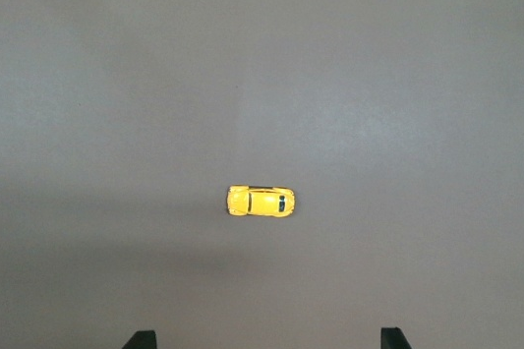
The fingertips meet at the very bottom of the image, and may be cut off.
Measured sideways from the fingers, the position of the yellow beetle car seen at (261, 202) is thirty-seven millimetres left.
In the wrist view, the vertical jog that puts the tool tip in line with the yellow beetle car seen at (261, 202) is three millimetres up.
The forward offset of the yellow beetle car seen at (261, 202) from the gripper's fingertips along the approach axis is four hundred eighteen millimetres.
